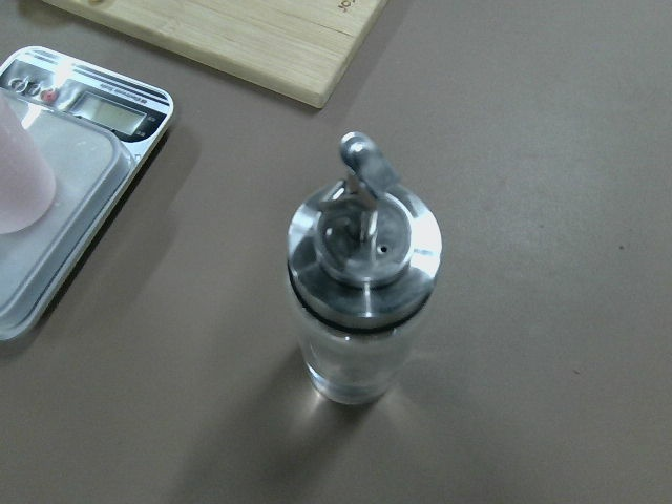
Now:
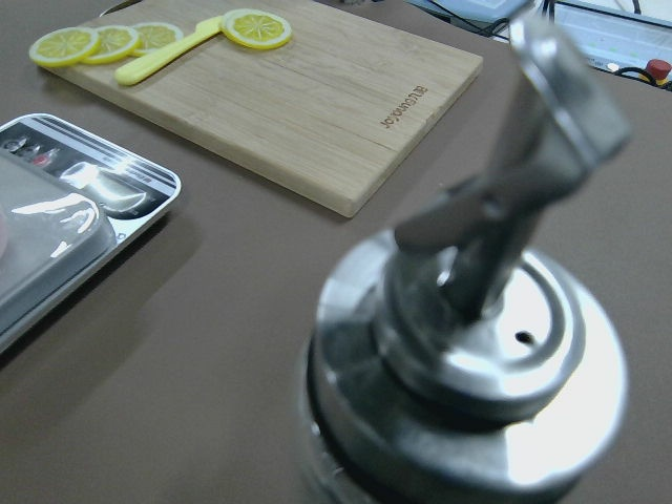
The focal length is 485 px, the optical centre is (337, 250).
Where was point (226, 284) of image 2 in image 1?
[228, 182]
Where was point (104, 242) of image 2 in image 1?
[126, 165]
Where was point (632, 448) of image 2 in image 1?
[540, 266]
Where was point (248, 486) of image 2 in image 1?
[273, 325]
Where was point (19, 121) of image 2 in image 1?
[14, 58]
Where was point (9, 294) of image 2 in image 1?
[72, 220]
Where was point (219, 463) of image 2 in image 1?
[251, 313]
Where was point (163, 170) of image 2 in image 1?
[154, 89]
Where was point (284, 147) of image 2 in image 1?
[253, 48]
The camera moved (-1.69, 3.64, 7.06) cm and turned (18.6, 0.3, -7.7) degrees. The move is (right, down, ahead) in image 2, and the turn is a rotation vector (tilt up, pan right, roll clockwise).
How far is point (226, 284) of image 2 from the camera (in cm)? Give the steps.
Same point in image 1: (228, 182)
Lens distortion: small
Corrected for the turn = (228, 182) rotated by (-18.6, -0.3, 7.7) degrees = (224, 326)
Shift in y = 326 − 284 = 42 px
Pixels from centre = 326 − 250 = 76 px
Depth = (focal length × move down − pixels from centre × move ahead) ÷ shift = (485 × 3.64 − 76 × 7.06) ÷ 42 = (1765.4 − 536.56) ÷ 42 = 1228.84 ÷ 42 = 29.3 cm
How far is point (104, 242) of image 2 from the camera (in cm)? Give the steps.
Same point in image 1: (126, 165)
Lens distortion: small
Corrected for the turn = (126, 165) rotated by (-18.6, -0.3, 7.7) degrees = (128, 296)
Shift in y = 296 − 242 = 54 px
Pixels from centre = 296 − 250 = 46 px
Depth = (focal length × move down − pixels from centre × move ahead) ÷ shift = (485 × 3.64 − 46 × 7.06) ÷ 54 = (1765.4 − 324.76) ÷ 54 = 1440.64 ÷ 54 = 26.7 cm
